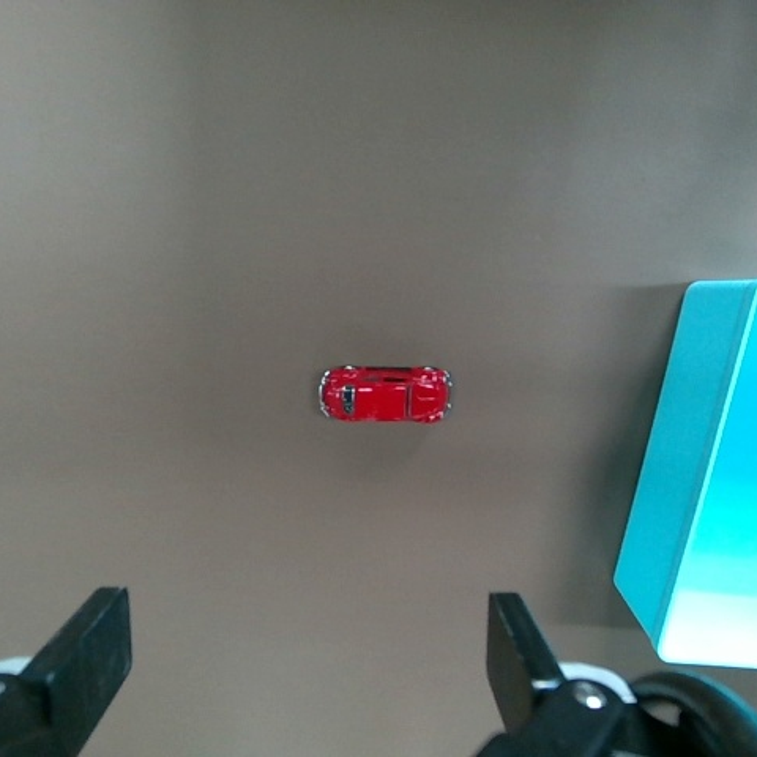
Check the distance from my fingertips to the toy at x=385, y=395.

34.5cm

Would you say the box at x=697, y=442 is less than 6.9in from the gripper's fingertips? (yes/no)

no

